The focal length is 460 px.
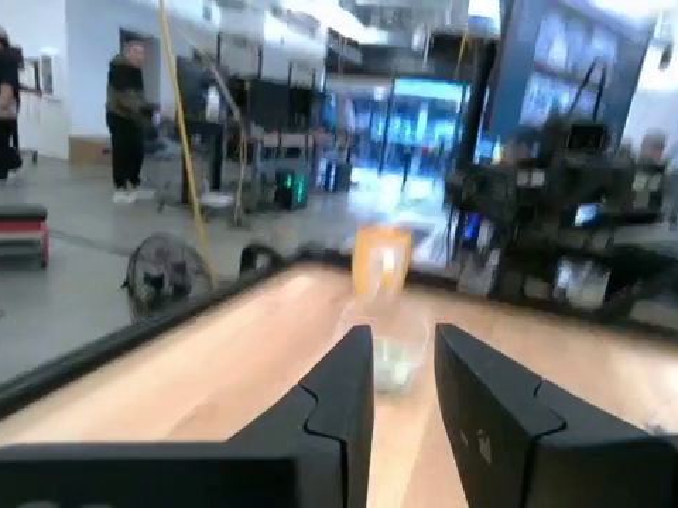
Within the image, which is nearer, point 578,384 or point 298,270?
point 578,384

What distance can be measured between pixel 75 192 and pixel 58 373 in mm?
5168

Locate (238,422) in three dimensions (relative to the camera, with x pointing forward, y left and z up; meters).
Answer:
(0.378, 0.083, -0.139)

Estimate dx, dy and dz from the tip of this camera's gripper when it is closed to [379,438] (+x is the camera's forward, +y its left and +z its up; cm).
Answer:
(27.0, -1.9, -13.4)

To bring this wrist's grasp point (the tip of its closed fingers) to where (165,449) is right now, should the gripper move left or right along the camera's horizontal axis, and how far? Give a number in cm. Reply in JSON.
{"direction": "left", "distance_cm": 2.8}

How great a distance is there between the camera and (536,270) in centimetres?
73.6

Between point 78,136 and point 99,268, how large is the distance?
125.27 inches

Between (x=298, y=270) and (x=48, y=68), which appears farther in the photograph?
(x=48, y=68)

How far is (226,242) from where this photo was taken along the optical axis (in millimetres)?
3548

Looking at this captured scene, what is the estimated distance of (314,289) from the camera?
0.70m

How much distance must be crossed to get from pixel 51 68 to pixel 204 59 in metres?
2.27

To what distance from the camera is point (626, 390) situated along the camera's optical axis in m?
0.50

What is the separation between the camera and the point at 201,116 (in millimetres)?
4102

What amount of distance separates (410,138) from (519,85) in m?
3.99

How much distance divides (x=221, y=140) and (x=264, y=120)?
46.0 cm

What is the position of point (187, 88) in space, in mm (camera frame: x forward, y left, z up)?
(4036, 1318, 1445)

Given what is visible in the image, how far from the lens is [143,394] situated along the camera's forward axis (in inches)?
15.78

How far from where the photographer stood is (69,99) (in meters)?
5.25

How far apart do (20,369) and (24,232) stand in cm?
131.7

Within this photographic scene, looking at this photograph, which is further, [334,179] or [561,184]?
[334,179]

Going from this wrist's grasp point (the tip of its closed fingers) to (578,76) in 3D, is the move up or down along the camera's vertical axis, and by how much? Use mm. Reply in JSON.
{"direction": "up", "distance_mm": 513}

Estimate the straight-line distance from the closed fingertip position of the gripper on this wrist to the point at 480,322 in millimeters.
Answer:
578

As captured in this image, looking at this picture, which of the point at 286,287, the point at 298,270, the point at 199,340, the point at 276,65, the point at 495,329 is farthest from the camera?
the point at 276,65

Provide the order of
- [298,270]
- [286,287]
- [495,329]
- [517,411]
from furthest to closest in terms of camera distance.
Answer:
[298,270] → [286,287] → [495,329] → [517,411]

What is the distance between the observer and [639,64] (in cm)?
138.3

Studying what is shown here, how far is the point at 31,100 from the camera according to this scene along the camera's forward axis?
16.953 ft

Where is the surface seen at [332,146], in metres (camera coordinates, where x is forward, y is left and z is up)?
(5.107, 0.067, 1.201)
